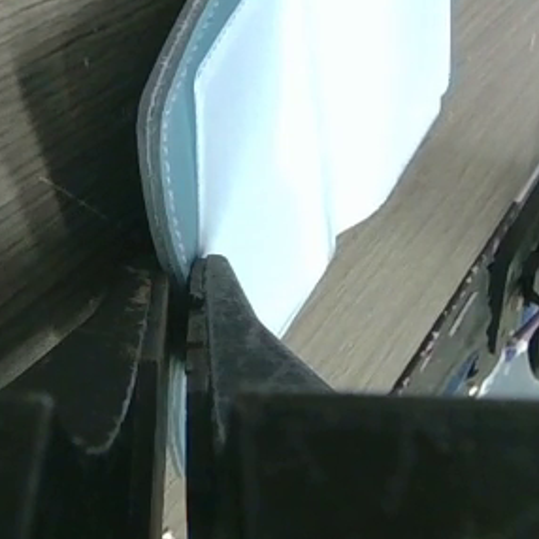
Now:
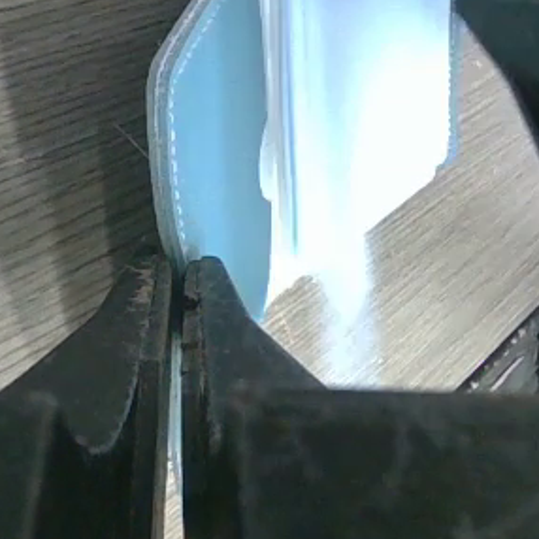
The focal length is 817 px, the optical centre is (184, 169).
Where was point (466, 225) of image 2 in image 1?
[425, 181]
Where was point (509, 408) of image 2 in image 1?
on the gripper
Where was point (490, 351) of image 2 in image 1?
[449, 297]
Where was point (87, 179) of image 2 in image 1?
[13, 254]
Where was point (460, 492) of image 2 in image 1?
on the gripper
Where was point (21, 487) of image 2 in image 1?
on the gripper
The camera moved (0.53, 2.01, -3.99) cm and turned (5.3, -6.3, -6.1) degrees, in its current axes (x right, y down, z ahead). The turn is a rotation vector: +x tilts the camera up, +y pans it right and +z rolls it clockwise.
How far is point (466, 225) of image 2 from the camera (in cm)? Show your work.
Match in image 1: (425, 181)
Lens distortion: small
Corrected for the turn = (425, 181) rotated by (-5.3, 6.3, 6.1) degrees = (521, 291)
Parallax in y = 291 - 225 = 66 px
Pixels from centre = 291 - 169 = 122 px
Depth = (focal length * move down - pixels from centre * move ahead) / parallax = (817 * 2.01 - 122 * (-3.99)) / 66 = (1642.17 - (-486.78)) / 66 = 2128.95 / 66 = 32.3 cm
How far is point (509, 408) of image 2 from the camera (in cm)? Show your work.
Match in image 1: it moves with the camera, so can't triangulate
Depth by eye ~ 3.4 cm
